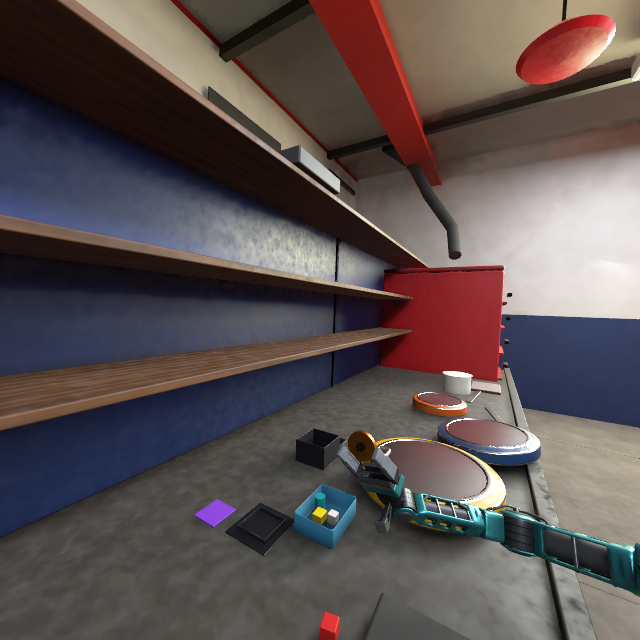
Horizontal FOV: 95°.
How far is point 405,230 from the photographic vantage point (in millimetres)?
6162

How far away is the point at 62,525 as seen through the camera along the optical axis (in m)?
0.900

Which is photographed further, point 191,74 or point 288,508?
point 191,74

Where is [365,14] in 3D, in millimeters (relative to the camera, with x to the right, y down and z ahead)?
(390, -2617, 2490)

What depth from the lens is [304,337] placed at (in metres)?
2.149

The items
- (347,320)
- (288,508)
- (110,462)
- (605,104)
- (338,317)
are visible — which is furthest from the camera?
(605,104)

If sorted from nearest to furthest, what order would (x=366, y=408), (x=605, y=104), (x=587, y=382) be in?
(x=366, y=408)
(x=605, y=104)
(x=587, y=382)

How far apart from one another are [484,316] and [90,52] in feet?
10.808

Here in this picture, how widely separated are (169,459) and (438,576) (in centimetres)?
110.8

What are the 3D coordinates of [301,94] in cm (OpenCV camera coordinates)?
(-25.9, -315.1, 406.1)

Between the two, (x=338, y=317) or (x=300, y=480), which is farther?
(x=338, y=317)

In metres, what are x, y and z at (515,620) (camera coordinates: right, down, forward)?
(0.450, 0.691, 0.668)

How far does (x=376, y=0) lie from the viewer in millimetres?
2719

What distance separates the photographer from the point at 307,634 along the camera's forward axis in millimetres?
625

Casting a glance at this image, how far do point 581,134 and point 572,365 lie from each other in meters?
3.759

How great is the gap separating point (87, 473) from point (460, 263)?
6050 millimetres

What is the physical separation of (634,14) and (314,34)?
3.146 m

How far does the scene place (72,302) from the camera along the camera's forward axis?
0.958 m

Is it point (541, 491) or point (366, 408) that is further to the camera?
point (366, 408)

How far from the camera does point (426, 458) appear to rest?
121.6 cm

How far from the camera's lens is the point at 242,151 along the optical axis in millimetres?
1145

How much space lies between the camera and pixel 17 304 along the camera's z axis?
84.7 cm

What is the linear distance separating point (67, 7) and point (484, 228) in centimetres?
610.7
